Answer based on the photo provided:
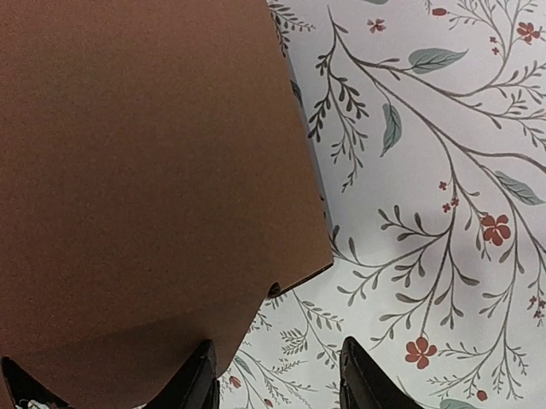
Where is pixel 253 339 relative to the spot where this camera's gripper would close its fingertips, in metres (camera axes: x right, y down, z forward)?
(-0.016, 0.042, 0.093)

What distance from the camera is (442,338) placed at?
12.3 centimetres

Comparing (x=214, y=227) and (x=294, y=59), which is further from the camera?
(x=294, y=59)

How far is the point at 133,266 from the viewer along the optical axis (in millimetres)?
70

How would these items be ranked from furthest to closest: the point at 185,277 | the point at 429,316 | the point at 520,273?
the point at 429,316 > the point at 520,273 > the point at 185,277

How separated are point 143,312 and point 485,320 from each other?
0.151 meters

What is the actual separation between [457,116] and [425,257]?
0.072 meters

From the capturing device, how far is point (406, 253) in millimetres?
135

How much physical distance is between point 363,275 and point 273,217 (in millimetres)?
66

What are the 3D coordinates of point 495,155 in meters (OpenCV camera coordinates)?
(0.105, -0.023, 0.110)

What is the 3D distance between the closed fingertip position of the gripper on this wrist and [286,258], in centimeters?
3.9

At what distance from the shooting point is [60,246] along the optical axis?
5.6 centimetres

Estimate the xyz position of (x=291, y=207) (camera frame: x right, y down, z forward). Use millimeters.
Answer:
(7, 2, 126)

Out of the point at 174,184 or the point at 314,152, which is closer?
the point at 174,184

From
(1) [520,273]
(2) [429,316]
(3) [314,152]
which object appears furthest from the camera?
(3) [314,152]

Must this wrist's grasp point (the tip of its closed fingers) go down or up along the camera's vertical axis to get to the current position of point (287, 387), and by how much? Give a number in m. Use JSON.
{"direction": "down", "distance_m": 0.075}

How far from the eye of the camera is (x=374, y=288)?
14.4cm

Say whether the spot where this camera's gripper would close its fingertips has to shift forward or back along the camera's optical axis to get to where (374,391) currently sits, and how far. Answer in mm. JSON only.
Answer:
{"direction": "back", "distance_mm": 34}

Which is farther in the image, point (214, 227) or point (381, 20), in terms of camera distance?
point (381, 20)

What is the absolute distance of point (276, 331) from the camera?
0.577ft

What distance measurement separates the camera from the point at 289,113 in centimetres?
14.0

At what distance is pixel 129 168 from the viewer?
0.237ft

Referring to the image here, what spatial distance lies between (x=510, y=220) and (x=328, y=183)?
99 mm

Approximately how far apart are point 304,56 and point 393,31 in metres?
0.056

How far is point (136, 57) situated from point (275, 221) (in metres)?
0.079

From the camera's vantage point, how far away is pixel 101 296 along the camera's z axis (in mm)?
62

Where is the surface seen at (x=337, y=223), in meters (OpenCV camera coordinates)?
(0.034, 0.011, 0.155)
